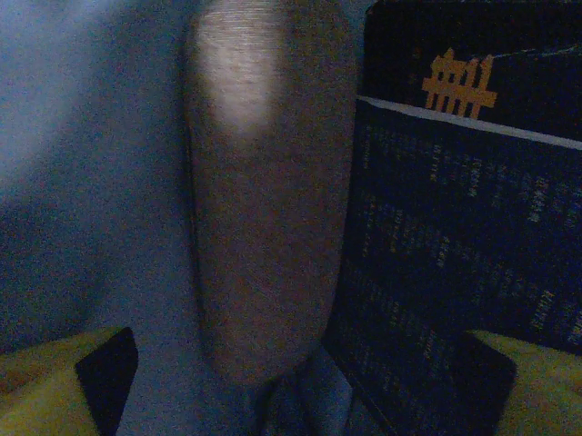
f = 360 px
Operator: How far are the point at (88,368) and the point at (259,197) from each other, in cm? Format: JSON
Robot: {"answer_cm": 6}
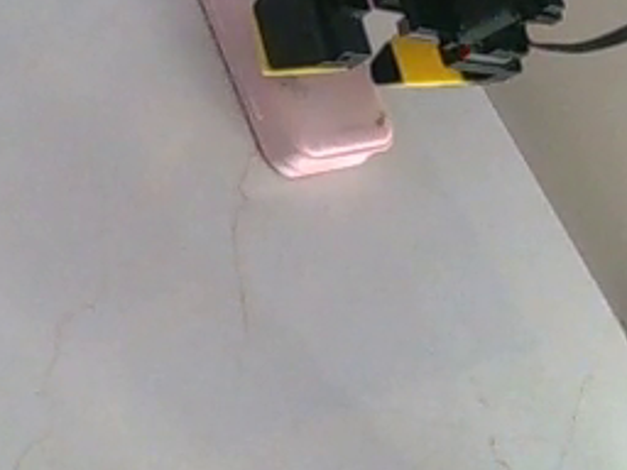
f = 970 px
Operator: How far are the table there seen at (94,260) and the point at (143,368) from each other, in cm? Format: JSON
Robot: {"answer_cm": 5}
